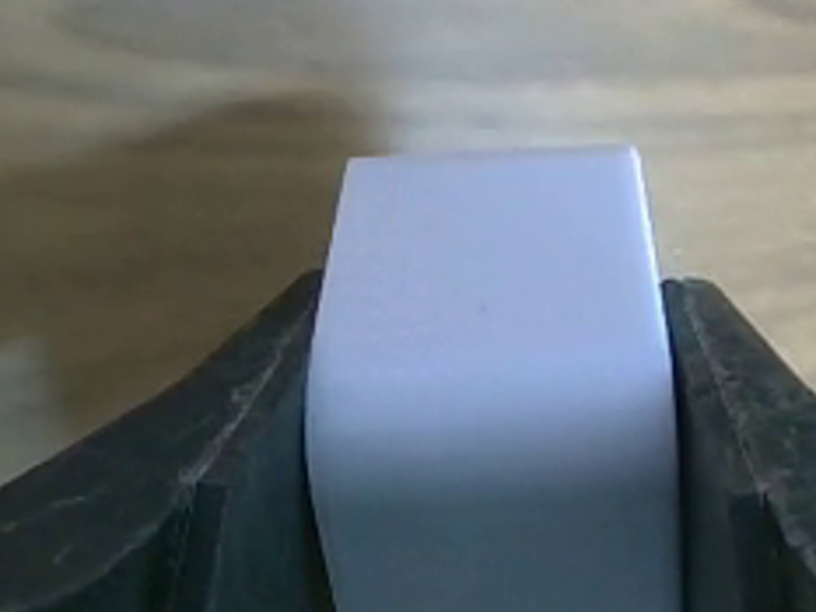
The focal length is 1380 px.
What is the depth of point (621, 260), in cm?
12.5
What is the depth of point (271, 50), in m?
0.16
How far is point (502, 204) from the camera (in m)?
0.13
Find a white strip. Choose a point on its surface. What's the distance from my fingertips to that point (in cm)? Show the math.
Where the fingertips would meet: pixel (512, 298), depth ≈ 14.9 cm
White strip: pixel (492, 372), depth ≈ 11.4 cm
Forward = object depth - fingertip depth = 11.4 - 14.9 = -3.5 cm
Right of the fingertips ≈ 0.0 cm
Down from the fingertips ≈ 0.2 cm
Total distance = √(forward² + right² + down²) = √((-3.5)² + 0.0² + 0.2²) = 3.5 cm
